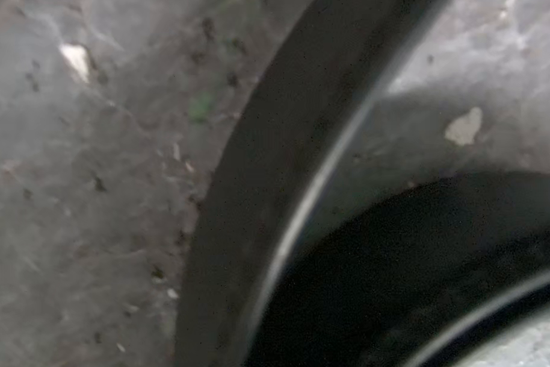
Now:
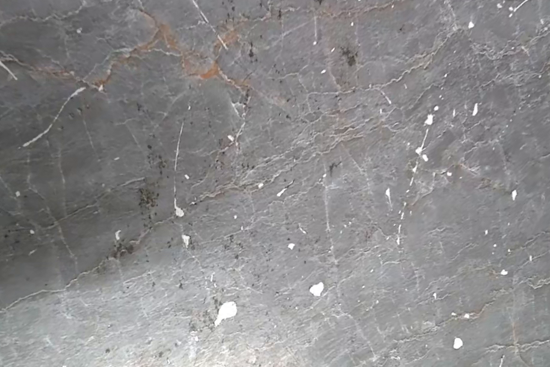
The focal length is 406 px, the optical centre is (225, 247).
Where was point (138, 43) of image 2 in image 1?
out of view
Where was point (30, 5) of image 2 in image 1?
out of view
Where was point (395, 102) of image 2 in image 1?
out of view
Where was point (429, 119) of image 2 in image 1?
out of view
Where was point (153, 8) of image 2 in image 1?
out of view
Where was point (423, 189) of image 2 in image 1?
out of view
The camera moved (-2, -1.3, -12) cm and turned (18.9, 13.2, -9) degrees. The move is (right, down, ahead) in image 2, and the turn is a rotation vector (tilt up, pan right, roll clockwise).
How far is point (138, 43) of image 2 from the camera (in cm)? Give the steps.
In image 1: out of view, so can't triangulate
Depth by eye: about 17.1 cm
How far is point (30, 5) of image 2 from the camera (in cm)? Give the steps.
In image 1: out of view, so can't triangulate
Depth by eye: about 15.6 cm
